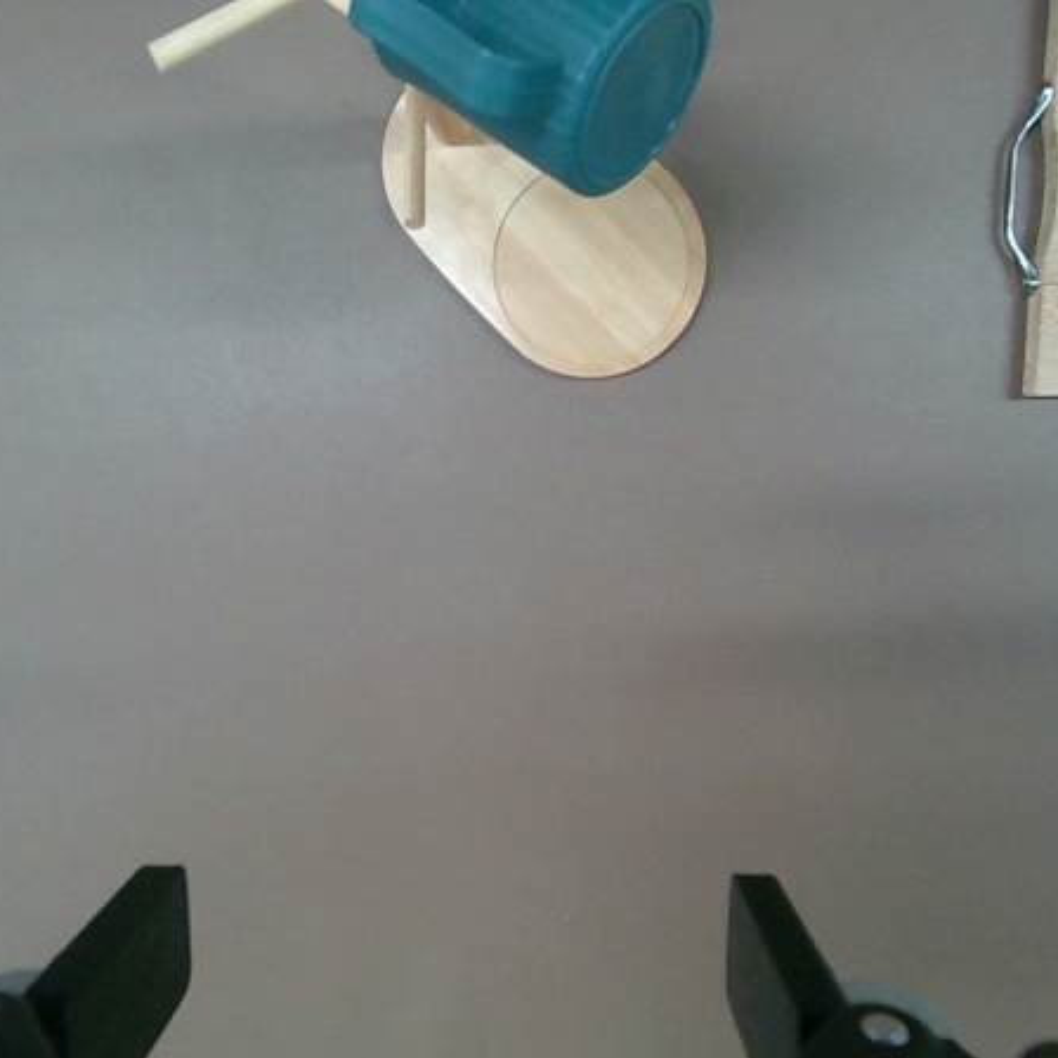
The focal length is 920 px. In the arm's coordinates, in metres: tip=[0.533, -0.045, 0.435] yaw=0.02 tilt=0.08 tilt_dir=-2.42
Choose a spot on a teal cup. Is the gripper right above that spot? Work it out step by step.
Teal cup: pixel (584, 83)
Spot straight below the gripper: (547, 577)
Gap right in the picture ≈ 0.024 m
Gap up in the picture ≈ 0.197 m
Picture right, in the arm's axes = (cos(yaw), sin(yaw)) = (cos(0.02), sin(0.02)) = (1.000, 0.020)
Picture up, in the arm's axes = (-sin(yaw), cos(yaw)) = (-0.020, 1.000)
Move = gap right * picture right + gap up * picture up = 0.024 * (1.000, 0.020) + 0.197 * (-0.020, 1.000) = (0.020, 0.197) m
Goal = tip + move = (0.533, -0.045) + (0.020, 0.197) = (0.553, 0.152) m
Distance to move = sqrt(0.020^2 + 0.197^2) = 0.198 m
Lined up (within 0.02 m)? 0.198 >= 0.02, so no
